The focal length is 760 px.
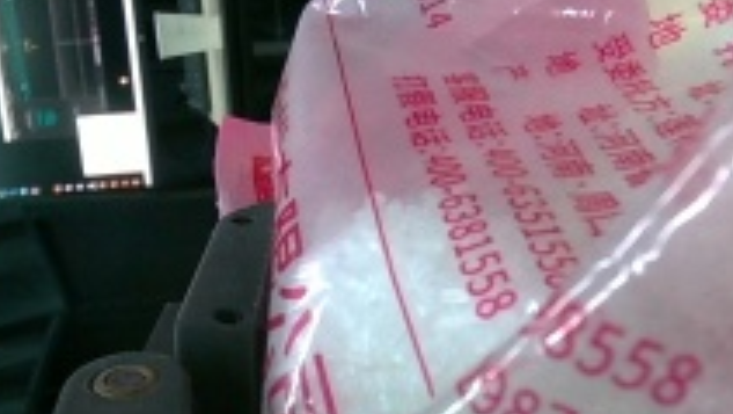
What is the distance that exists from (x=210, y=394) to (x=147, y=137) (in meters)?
1.780

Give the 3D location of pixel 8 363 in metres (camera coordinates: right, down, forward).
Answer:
(-1.024, 0.447, 2.101)

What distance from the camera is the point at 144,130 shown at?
69.73 inches

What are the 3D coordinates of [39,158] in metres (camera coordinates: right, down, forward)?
(-0.764, -0.112, 1.756)

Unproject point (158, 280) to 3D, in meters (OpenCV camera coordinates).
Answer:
(-0.542, 0.191, 1.940)

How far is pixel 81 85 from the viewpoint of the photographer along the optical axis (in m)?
1.733

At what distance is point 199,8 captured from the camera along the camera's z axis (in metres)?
1.377

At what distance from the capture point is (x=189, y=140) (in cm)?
181.1

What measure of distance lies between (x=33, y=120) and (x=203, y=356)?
1.829 m

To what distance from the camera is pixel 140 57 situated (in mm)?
1746

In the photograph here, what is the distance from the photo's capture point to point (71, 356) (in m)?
1.831

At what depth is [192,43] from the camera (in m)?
1.367

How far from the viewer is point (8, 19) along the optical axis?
169.5 cm

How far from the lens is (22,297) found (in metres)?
2.073
